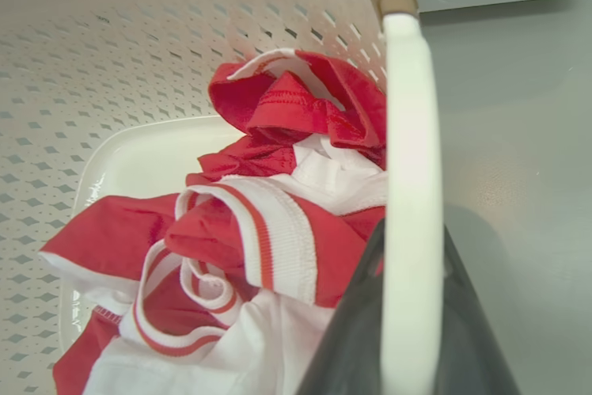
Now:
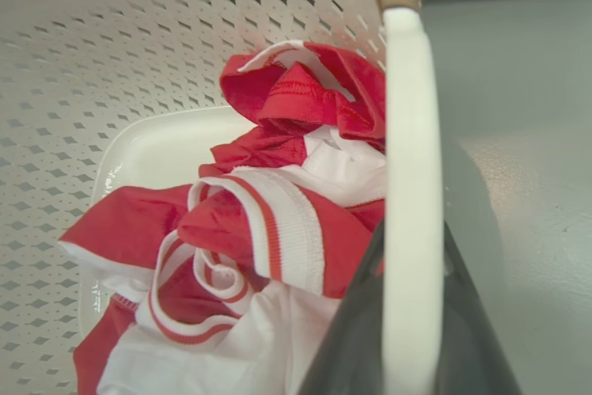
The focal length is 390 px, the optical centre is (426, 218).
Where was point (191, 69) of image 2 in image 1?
[178, 78]
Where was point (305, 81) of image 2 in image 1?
[296, 90]
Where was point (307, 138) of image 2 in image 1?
[296, 147]
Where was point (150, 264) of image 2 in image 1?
[135, 275]
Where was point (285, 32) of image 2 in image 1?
[276, 42]
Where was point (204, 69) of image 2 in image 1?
[192, 78]
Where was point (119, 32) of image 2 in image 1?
[104, 41]
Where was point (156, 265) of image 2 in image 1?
[141, 276]
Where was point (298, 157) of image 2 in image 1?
[288, 167]
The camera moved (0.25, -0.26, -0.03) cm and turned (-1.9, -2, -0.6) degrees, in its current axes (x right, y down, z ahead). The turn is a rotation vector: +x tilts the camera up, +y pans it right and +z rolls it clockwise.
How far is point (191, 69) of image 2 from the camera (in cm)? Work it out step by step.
Match in image 1: (178, 78)
Lens distortion: small
Corrected for the turn = (178, 78) rotated by (1.9, 2, 0.6) degrees = (195, 64)
Disparity in y = 64 - 69 = -5 px, too small to triangulate
Depth by eye ≈ 20.9 cm
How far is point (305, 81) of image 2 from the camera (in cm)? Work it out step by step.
Match in image 1: (296, 90)
Lens distortion: small
Corrected for the turn = (296, 90) rotated by (1.9, 2, 0.6) degrees = (311, 76)
Disparity in x = 311 - 305 = 6 px, too small to triangulate
Depth by eye ≈ 17.4 cm
